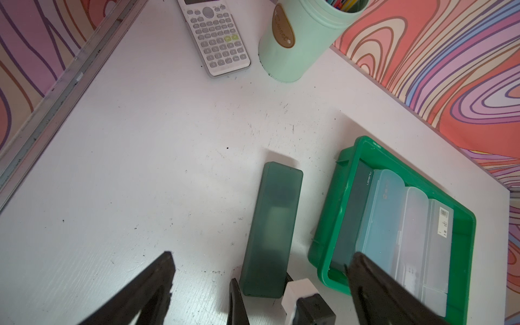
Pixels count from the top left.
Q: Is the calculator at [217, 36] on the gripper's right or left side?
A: left
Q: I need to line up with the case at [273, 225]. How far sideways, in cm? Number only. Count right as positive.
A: +2.0
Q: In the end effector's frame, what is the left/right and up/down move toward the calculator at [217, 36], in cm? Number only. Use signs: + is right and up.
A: -7.5, +12.4
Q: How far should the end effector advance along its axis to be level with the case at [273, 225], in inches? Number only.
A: 6.2
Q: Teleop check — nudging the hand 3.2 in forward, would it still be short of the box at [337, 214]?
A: yep
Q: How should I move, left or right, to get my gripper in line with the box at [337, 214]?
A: right
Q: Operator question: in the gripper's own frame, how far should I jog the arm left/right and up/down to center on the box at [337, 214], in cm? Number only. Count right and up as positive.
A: +12.6, -12.2
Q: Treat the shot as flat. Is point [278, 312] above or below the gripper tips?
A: below
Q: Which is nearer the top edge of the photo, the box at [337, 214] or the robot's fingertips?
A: the box at [337, 214]
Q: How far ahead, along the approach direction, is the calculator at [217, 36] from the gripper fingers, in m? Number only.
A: 0.304
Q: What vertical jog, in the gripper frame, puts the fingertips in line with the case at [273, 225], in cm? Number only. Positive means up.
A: -13.7
